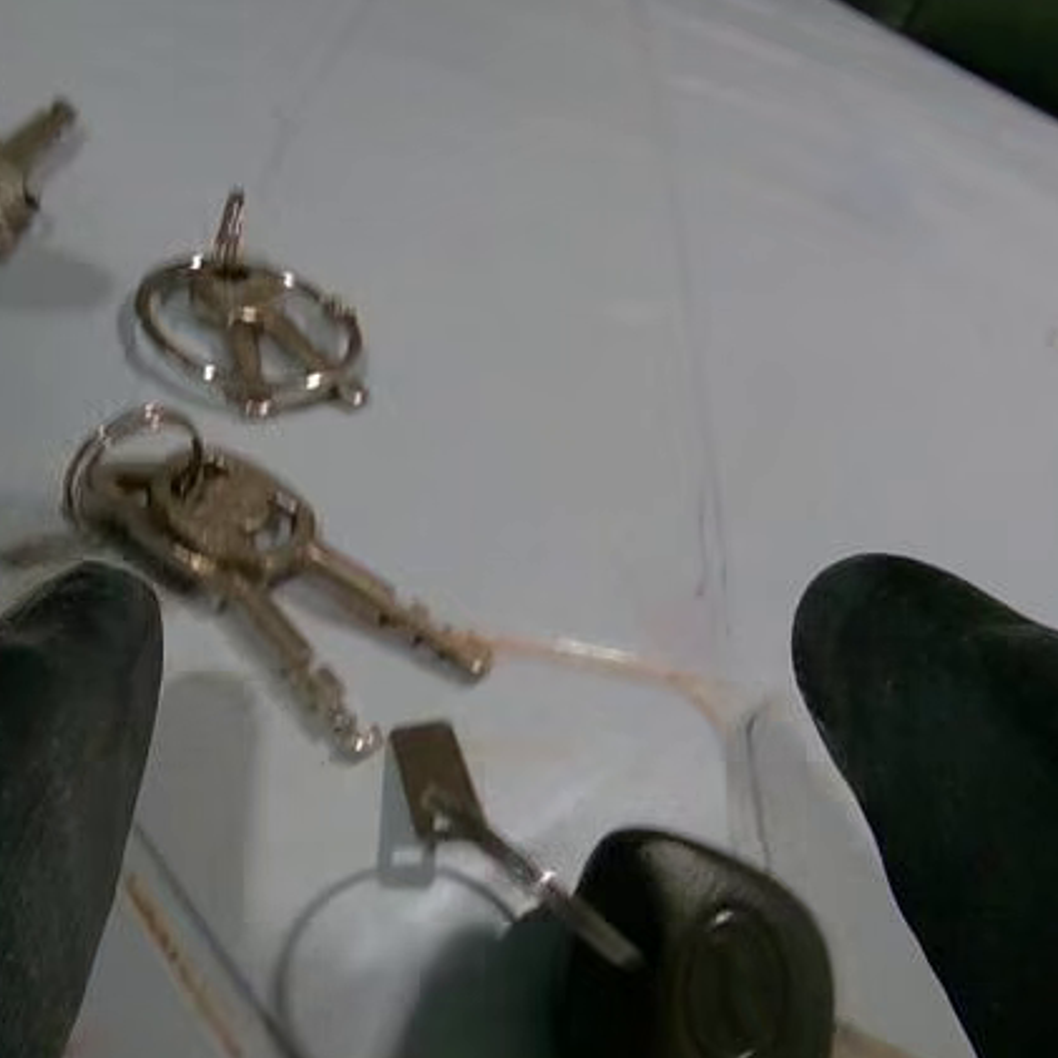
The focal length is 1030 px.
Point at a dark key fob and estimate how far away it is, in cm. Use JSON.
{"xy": [702, 1044], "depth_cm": 10.6}
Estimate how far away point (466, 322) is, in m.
0.212
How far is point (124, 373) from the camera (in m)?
0.166
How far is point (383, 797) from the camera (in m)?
0.128
